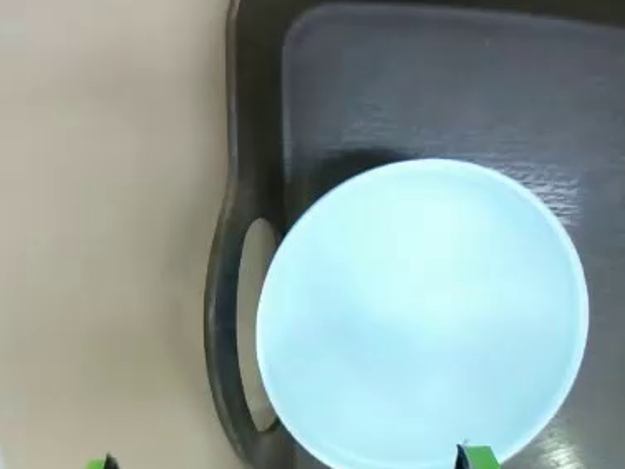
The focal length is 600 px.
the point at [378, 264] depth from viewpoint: 0.232 m
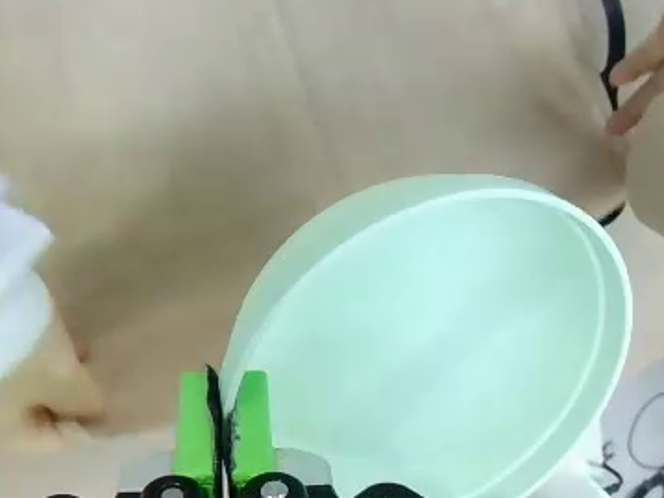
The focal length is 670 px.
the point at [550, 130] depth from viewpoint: 0.446 m
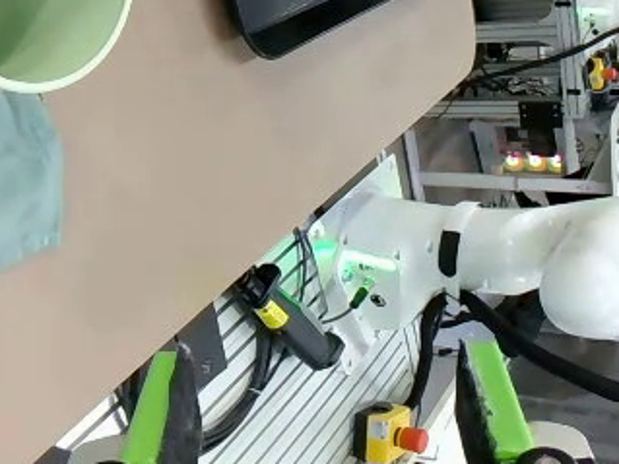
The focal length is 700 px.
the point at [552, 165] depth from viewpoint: 2.946 m
